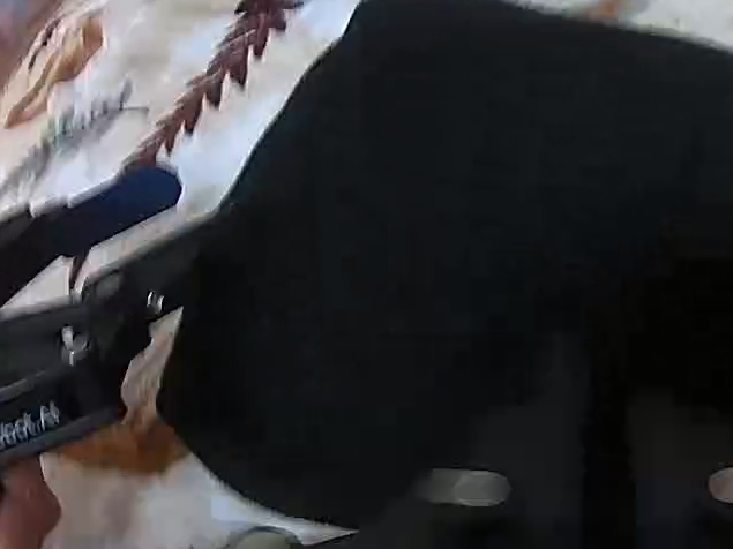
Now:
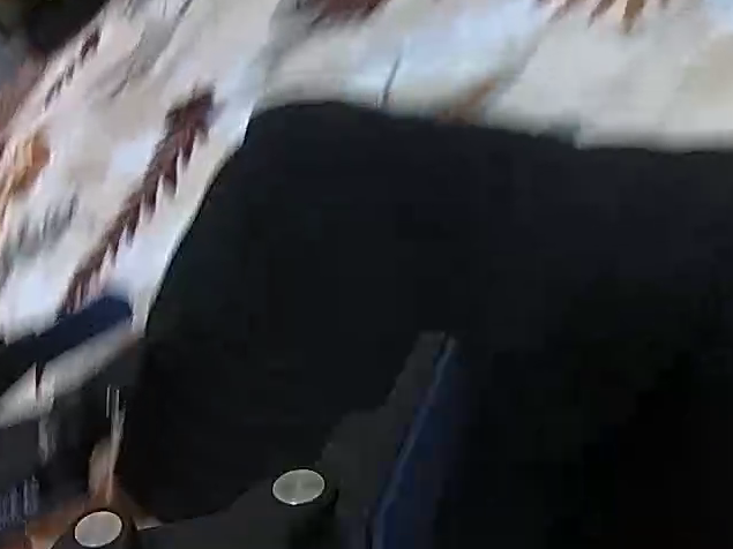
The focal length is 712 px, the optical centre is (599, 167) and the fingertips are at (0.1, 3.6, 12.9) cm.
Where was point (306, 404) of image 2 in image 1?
[410, 331]
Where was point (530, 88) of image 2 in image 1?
[668, 11]
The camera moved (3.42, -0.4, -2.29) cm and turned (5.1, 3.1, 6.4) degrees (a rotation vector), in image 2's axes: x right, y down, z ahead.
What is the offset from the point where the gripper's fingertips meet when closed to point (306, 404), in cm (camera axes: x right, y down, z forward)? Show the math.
In image 1: (410, 331)
Lens distortion: too large to triangulate
Depth by eye ≈ 18.3 cm
Right of the camera ≈ -8.4 cm
Down from the camera ≈ 6.8 cm
Offset = (right, down, depth) − fingertips = (-8.4, 6.8, 18.3) − (0.1, 3.6, 12.9) = (-8.5, 3.2, 5.4) cm
Between the fingers? no
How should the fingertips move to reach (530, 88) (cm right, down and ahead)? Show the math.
In image 1: (668, 11)
Lens distortion: small
With the camera's turn undone = (668, 11) rotated by (-5.1, -3.1, -6.4) degrees = (615, 72)
Disparity in x = 615 − 530 = 85 px
Pixels from centre = 615 − 599 = 16 px
Depth = (focal length × move right − pixels from centre × move ahead) / disparity = (712 × 3.42 − 16 × (-2.29)) / 85 = (2435.04 − (-36.64)) / 85 = 2471.68 / 85 = 29.1 cm
Right of the camera = (x − centre x) × depth / focal length = (530 − 599) × 29.1 / 712 = -2.8 cm
Down from the camera = (y − centre y) × depth / focal length = (88 − 167) × 29.1 / 712 = -3.2 cm
Offset = (right, down, depth) − fingertips = (-2.8, -3.2, 29.1) − (0.1, 3.6, 12.9) = (-2.9, -6.8, 16.2) cm
Between the fingers? no
